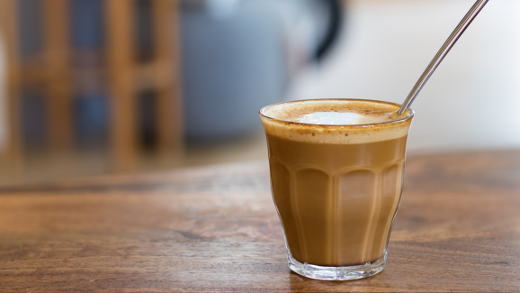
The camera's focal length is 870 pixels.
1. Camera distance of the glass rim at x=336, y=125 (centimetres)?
about 42.1 cm
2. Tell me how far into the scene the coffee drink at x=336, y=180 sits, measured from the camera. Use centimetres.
about 43.2 cm
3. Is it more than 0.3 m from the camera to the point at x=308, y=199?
yes
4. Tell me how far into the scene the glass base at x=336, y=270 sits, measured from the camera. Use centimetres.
about 44.2 cm
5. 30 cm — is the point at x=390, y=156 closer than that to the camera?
no
